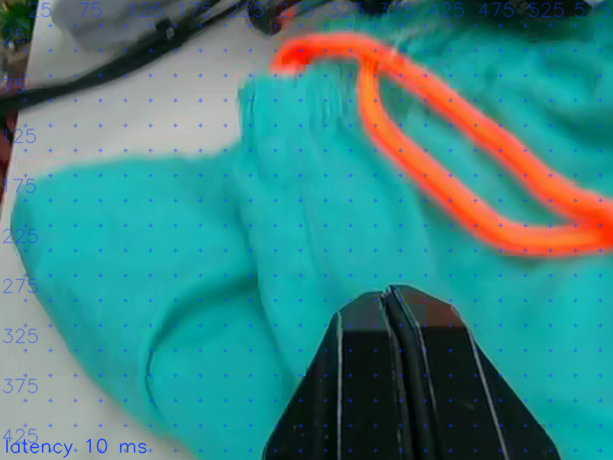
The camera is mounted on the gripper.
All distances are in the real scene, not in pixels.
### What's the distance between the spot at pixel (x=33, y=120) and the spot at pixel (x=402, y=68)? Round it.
about 7 inches

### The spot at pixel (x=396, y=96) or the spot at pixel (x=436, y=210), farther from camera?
the spot at pixel (x=396, y=96)

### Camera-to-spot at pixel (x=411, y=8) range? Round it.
about 8 inches

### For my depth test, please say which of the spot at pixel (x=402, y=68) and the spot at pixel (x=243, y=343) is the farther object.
the spot at pixel (x=402, y=68)

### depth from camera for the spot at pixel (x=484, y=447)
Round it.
about 2 inches

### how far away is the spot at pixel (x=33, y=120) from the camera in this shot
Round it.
about 11 inches

